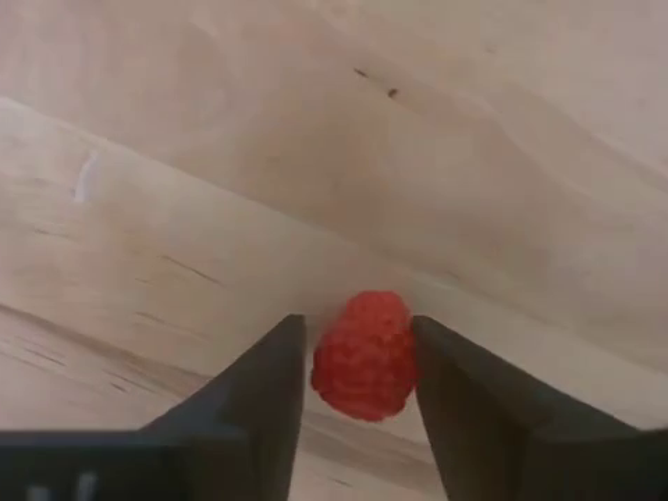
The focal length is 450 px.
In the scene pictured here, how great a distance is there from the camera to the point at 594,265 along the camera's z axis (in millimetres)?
119

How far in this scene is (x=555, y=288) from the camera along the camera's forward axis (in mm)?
119

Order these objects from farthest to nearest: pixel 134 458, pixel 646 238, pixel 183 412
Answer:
pixel 646 238 → pixel 183 412 → pixel 134 458

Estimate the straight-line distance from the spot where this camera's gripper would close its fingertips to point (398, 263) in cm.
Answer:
1.9

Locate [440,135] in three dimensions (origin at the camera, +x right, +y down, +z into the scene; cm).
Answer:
(2.5, -2.7, 10.8)

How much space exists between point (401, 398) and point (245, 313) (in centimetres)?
4.3

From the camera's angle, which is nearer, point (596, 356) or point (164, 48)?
point (164, 48)

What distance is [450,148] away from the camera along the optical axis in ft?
0.357

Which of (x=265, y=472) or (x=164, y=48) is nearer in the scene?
(x=265, y=472)

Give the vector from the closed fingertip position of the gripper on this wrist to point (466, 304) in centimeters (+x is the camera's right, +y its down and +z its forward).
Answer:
(2.7, -0.6, 0.8)

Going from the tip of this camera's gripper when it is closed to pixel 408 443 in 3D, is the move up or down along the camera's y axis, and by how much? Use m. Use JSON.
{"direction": "down", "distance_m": 0.034}

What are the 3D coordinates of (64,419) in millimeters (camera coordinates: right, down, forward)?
(-69, 43, 111)

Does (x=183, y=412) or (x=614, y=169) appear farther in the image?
(x=614, y=169)

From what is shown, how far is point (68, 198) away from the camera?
0.102 metres

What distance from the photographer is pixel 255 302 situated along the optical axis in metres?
0.112

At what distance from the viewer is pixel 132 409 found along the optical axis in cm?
11.3

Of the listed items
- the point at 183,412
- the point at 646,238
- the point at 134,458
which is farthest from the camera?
the point at 646,238

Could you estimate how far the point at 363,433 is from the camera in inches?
4.82

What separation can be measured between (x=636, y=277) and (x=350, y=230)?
0.257ft

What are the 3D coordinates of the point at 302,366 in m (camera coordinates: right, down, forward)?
(-0.007, 0.024, 0.092)

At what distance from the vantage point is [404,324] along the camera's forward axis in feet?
0.335

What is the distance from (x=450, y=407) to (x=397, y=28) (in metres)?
0.081

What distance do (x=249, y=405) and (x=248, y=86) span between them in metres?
0.071

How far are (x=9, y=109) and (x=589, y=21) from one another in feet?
0.438

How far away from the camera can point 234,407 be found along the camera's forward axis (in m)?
0.062

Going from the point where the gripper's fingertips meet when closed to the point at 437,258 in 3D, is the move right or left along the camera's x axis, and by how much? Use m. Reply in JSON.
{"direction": "right", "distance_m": 0.019}

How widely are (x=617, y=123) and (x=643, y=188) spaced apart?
0.061ft
